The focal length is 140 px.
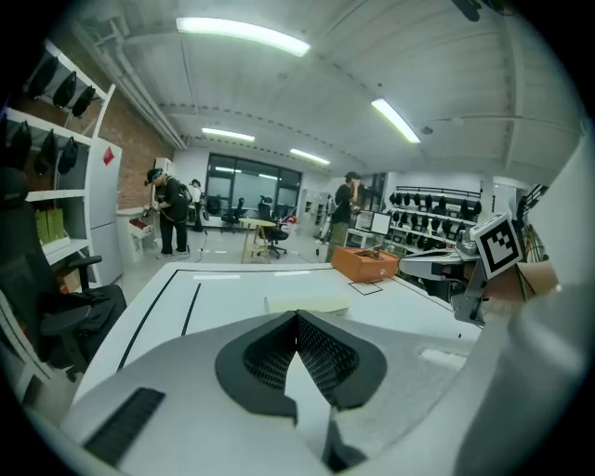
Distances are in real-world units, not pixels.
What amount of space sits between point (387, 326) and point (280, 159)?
205.73 inches

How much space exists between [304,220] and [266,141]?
2.845 metres

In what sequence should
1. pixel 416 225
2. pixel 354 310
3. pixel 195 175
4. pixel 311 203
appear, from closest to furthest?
1. pixel 354 310
2. pixel 416 225
3. pixel 195 175
4. pixel 311 203

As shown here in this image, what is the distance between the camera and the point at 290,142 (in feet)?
11.144

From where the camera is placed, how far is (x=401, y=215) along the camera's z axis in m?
2.720

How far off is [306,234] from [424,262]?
496.5 centimetres

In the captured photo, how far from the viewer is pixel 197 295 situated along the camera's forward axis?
0.792ft

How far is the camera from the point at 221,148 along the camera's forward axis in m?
3.647

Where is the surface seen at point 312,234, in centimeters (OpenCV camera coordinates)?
(61.2, -20.2, 516.8)

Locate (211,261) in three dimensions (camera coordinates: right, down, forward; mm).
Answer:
(-1351, 344, 2026)

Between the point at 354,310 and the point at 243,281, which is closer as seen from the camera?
the point at 354,310

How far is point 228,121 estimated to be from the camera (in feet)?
7.339

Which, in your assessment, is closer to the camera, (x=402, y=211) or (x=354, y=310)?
(x=354, y=310)

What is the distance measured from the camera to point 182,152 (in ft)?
10.328

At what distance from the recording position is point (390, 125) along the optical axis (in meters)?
1.832

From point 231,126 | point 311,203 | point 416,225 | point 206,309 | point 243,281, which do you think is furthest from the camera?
point 311,203

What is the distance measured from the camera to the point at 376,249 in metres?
0.492

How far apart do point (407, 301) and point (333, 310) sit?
0.886 ft

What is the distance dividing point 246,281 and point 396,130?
11.033ft

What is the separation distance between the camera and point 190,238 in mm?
2823

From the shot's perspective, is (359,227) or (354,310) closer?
(354,310)

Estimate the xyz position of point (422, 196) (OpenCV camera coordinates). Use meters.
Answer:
(2.578, -0.893, 2.228)

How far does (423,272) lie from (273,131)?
11.545 ft
